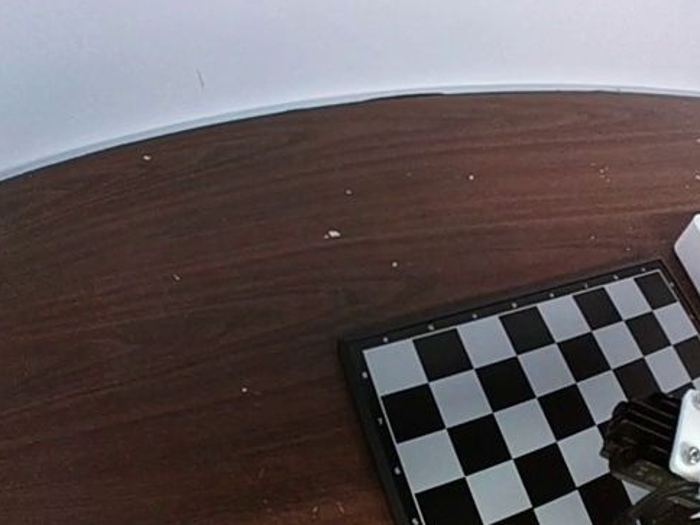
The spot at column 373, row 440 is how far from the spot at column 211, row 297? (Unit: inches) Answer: 6.3 inches
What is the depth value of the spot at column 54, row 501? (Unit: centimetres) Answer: 25.6 centimetres
